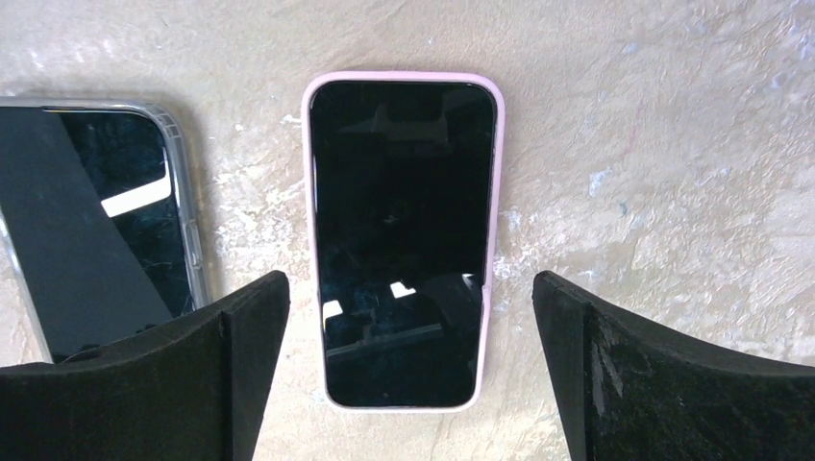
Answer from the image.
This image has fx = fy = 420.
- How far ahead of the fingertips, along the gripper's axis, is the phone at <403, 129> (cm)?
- about 4.7 cm
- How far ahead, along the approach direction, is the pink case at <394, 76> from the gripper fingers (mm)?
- about 60 mm
